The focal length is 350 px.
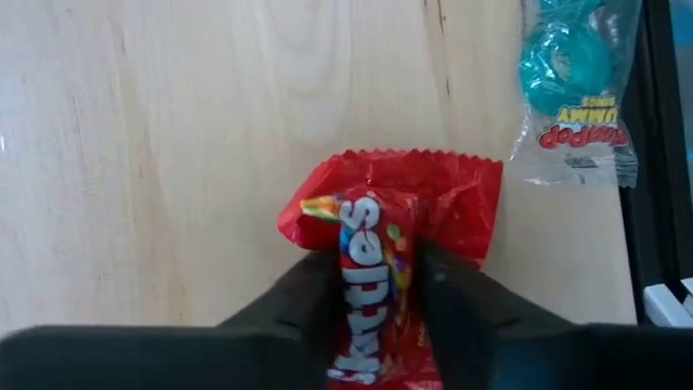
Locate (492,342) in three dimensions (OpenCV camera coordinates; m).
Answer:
(0.025, 0.025, 0.061)

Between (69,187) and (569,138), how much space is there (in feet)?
0.434

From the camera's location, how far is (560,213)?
9.5 centimetres

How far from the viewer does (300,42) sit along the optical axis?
0.088m

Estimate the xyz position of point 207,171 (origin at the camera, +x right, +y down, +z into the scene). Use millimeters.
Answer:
(-37, -7, 91)

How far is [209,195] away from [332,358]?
0.172 ft

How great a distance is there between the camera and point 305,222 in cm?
8.3

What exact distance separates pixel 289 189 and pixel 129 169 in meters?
0.042

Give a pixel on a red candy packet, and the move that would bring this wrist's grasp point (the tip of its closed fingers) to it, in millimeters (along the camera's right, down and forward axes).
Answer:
(395, 234), offset (1, -11, -28)

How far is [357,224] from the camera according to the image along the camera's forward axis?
8.0cm

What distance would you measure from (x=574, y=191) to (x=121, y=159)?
0.120 metres

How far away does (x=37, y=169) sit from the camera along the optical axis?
90 mm

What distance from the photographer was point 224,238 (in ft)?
0.307

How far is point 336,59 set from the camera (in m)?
0.088

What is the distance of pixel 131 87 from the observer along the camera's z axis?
8.8 centimetres
